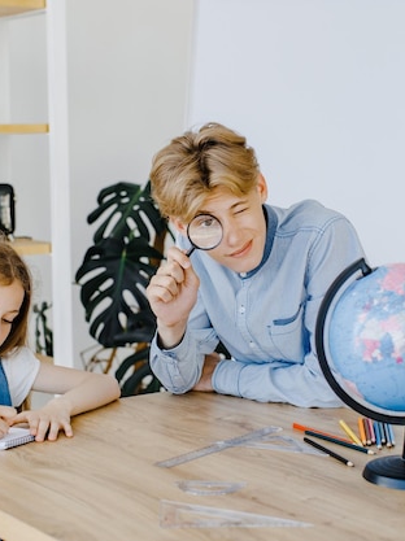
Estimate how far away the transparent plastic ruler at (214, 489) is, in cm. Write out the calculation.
Opposite edges: (178, 487), (242, 487)
Actual size across the line of sight ≈ 9.0 cm
Size in pixels = 242 − 178 = 64 px
Focal length ≈ 1100 px
Distance from the camera = focal length × actual size ÷ size in pixels = 1100 × 9.0 ÷ 64 = 154.7 cm
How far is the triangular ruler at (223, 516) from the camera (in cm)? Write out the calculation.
Opposite edges: (160, 504), (310, 526)
Actual size across the line of sight ≈ 19.4 cm
Size in pixels = √((310 − 160)² + (526 − 504)²) = 152 px
Distance from the camera = focal length × actual size ÷ size in pixels = 1100 × 19.4 ÷ 152 = 140.4 cm
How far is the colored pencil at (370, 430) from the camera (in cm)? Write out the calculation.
Opposite edges: (368, 419), (371, 445)
Actual size across the line of sight ≈ 4.2 cm
Size in pixels = √((371 − 368)² + (445 − 419)²) = 26 px
Distance from the camera = focal length × actual size ÷ size in pixels = 1100 × 4.2 ÷ 26 = 177.7 cm
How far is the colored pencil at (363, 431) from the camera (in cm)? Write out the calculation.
Opposite edges: (361, 417), (363, 445)
Actual size across the line of sight ≈ 4.5 cm
Size in pixels = √((363 − 361)² + (445 − 417)²) = 28 px
Distance from the camera = focal length × actual size ÷ size in pixels = 1100 × 4.5 ÷ 28 = 176.8 cm
